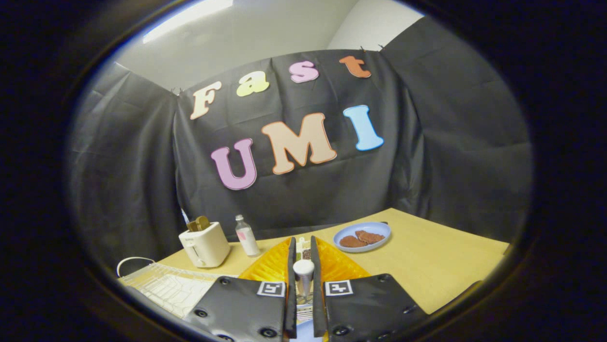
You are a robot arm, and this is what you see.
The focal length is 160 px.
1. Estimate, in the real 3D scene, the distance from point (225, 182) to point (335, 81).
102.5 cm
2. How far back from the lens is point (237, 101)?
91.4 cm
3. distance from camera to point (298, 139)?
88.4 cm
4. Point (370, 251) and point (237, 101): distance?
117.0 cm
